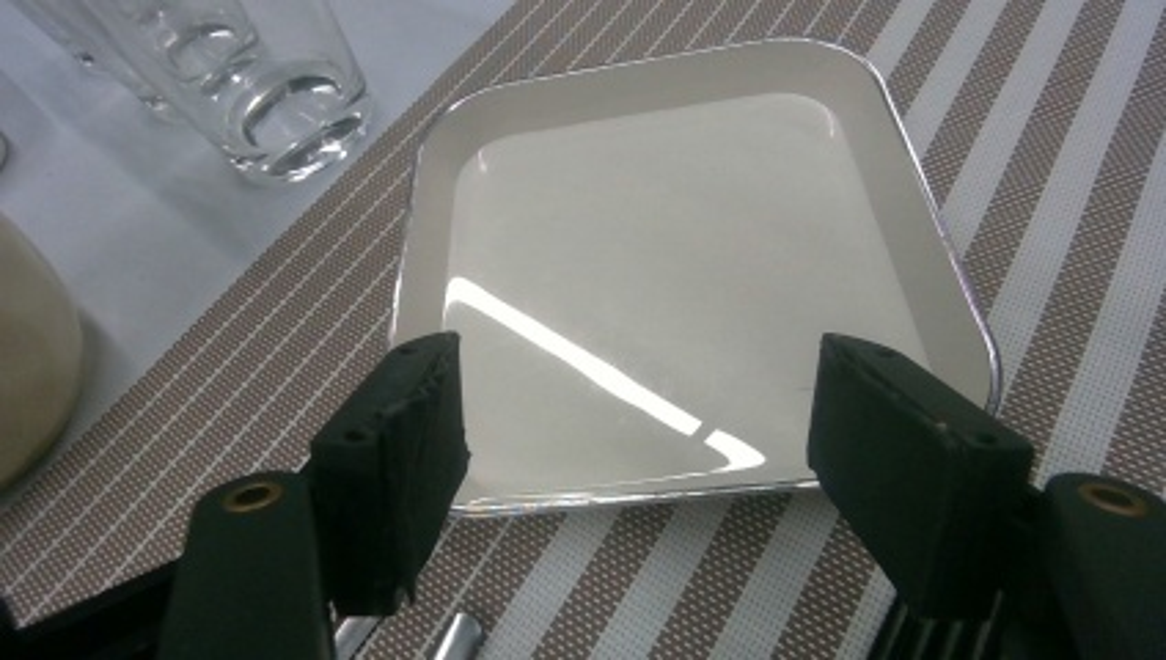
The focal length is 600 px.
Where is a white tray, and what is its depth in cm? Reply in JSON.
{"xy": [675, 210], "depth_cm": 19.6}
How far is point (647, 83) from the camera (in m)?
0.22
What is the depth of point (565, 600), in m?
0.14
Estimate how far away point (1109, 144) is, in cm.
18.1
